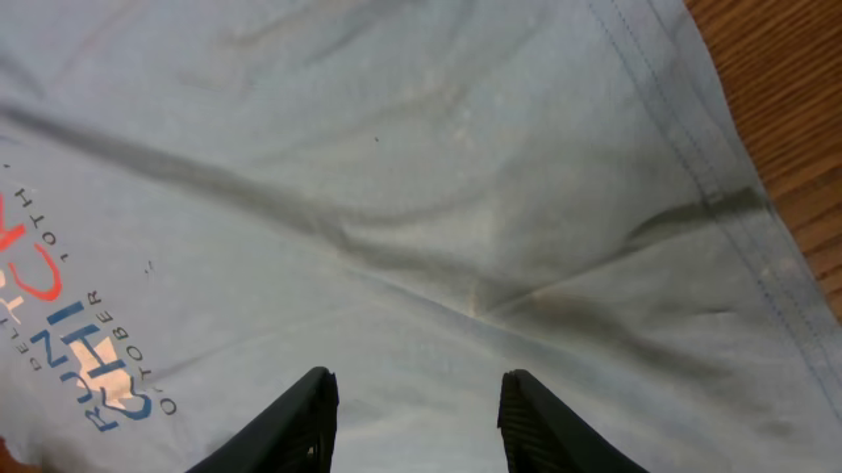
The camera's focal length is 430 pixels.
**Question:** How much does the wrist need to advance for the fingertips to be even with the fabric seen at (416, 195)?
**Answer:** 12.3 cm.

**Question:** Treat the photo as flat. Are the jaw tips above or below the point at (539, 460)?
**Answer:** Above.

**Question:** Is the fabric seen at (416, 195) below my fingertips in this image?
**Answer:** No.

